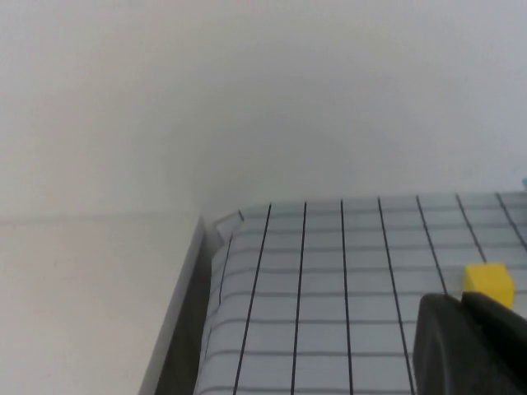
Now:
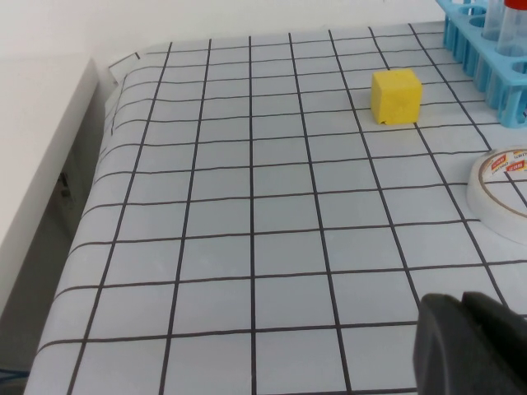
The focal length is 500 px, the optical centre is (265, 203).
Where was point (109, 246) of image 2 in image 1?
out of view
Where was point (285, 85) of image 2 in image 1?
[377, 259]
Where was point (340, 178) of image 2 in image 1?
hidden
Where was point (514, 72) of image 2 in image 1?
out of view
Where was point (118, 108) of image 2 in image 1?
[225, 275]
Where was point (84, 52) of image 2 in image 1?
[195, 210]
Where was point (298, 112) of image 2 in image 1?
[391, 293]
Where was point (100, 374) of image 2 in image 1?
out of view
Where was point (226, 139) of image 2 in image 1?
[323, 321]
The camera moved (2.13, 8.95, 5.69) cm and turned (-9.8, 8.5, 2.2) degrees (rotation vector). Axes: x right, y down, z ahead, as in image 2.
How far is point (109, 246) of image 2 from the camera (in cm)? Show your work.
Same point in image 1: out of view, so can't triangulate
Depth ≈ 36.3 cm
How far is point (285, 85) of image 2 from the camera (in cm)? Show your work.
Same point in image 1: (377, 259)
Lens distortion: small
With the camera's turn undone = (377, 259) rotated by (9.8, -8.5, -2.2) degrees = (301, 170)
Shift in y = 170 - 85 = 85 px
Pixels from centre = 170 - 203 = -33 px
Depth = (focal length * move down - pixels from centre * move ahead) / shift = (500 * 8.95 - (-33) * 5.69) / 85 = (4475 - (-187.77)) / 85 = 4662.77 / 85 = 54.9 cm
